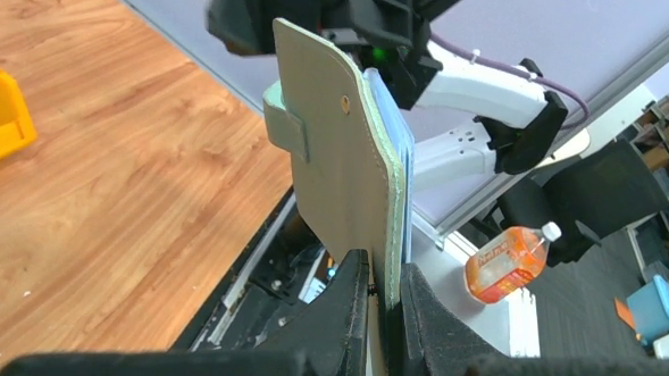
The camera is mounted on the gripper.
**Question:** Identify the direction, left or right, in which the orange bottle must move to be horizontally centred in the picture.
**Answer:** Left

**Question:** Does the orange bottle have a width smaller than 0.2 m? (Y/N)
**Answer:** Y

